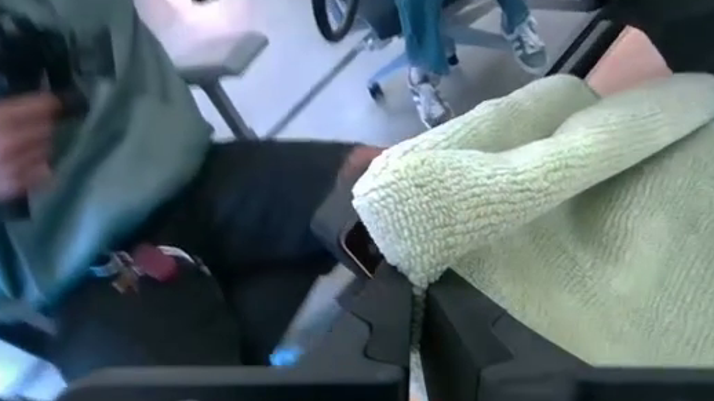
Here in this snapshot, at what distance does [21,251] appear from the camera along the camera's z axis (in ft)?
2.084

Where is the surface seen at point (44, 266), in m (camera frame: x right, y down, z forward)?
(-0.451, 0.096, 0.660)

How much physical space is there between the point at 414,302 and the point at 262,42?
0.772 m

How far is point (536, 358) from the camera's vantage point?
0.060 meters

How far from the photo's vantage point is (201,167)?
771 millimetres

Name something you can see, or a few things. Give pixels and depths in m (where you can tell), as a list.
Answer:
- sage towel (397, 234): 0.096 m
- person (61, 138)

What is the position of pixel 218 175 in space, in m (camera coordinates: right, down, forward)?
(-0.229, -0.041, 0.751)

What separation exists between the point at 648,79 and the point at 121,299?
691mm

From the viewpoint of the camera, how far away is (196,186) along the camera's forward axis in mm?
755

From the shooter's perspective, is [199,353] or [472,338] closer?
[472,338]

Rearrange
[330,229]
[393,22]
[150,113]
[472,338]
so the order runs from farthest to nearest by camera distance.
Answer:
[393,22], [150,113], [330,229], [472,338]

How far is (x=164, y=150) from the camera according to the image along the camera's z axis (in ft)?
2.391

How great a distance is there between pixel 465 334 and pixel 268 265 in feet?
2.222

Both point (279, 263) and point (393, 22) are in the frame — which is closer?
point (279, 263)

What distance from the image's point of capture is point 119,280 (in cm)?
67.9

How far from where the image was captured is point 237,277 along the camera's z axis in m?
0.734

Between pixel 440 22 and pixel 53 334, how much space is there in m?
1.182

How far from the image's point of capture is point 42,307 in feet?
2.234
